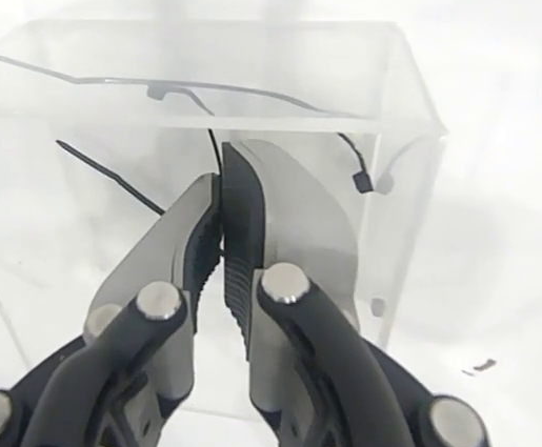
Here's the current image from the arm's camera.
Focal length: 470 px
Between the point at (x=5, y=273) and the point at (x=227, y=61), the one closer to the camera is the point at (x=227, y=61).
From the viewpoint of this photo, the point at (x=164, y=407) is 9 cm away.
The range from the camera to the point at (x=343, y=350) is 8 cm.
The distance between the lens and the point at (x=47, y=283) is 17 cm.
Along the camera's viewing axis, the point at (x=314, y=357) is 8 cm out.
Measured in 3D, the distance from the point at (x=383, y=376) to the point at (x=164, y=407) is 4 cm.
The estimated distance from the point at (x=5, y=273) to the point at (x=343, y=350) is 14 cm.
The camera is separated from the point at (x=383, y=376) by 8 cm.
